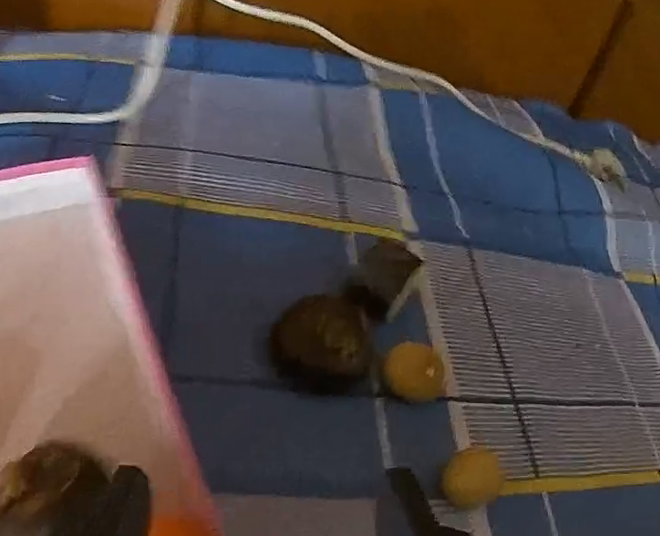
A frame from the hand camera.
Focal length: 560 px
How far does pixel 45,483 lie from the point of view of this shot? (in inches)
5.5 inches
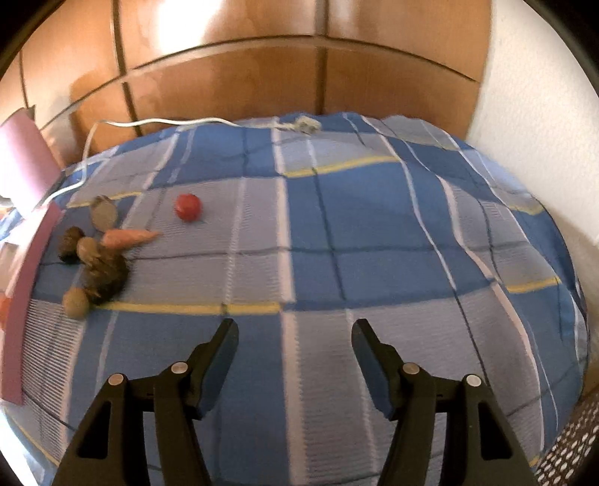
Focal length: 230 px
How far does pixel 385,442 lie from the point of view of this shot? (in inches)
3.4 inches
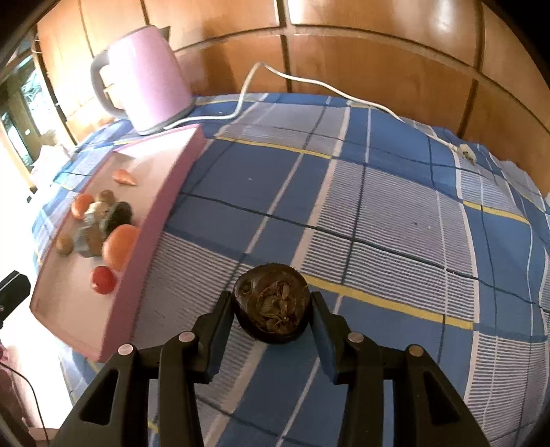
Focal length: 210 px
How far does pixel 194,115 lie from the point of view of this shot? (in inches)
13.8 inches
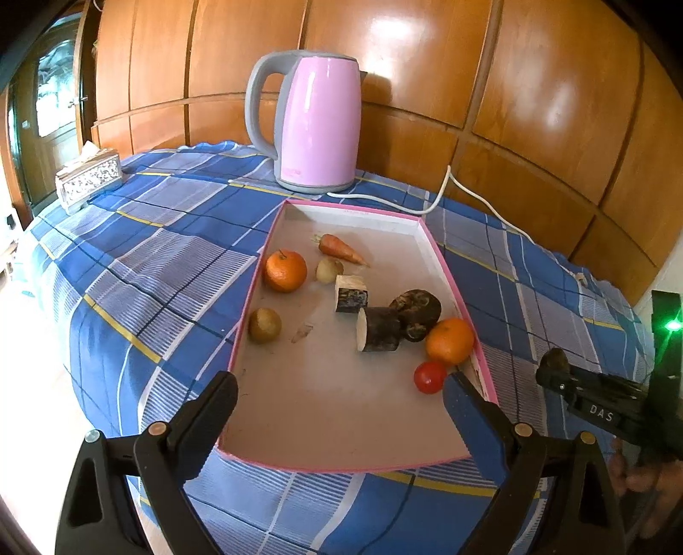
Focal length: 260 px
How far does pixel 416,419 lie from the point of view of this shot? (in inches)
6.7 inches
